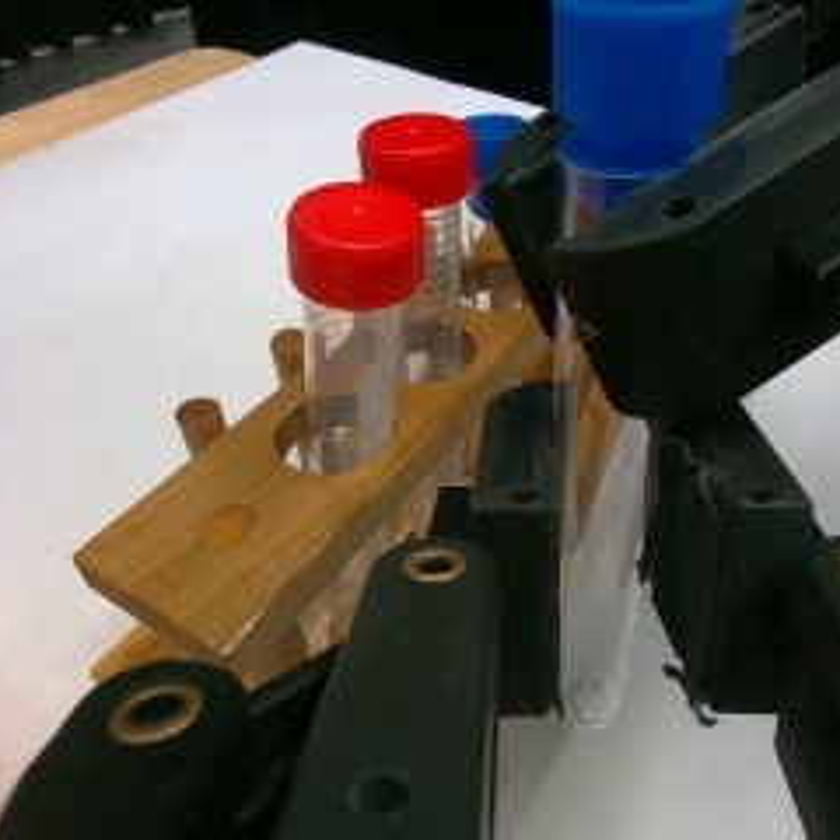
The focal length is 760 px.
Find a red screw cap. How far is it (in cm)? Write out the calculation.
Position in the image: (351, 218)
Endpoints: (288, 246), (421, 246)
Span in pixels = 421 - 288 = 133 px
Real span: about 1.9 cm
Distance from the camera = focal length * real span / span in pixels = 760 * 1.9 / 133 = 10.9 cm
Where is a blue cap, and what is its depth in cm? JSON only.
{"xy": [642, 47], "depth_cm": 5.6}
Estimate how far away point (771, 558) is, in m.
0.074
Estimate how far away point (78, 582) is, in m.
0.217
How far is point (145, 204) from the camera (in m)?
0.366
